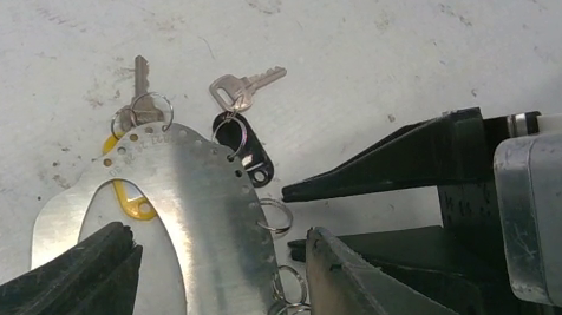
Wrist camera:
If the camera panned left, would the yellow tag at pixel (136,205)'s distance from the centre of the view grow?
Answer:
no
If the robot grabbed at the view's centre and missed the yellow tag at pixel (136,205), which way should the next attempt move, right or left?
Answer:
left
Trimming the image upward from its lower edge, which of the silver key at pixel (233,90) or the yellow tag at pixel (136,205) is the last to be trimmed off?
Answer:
the silver key
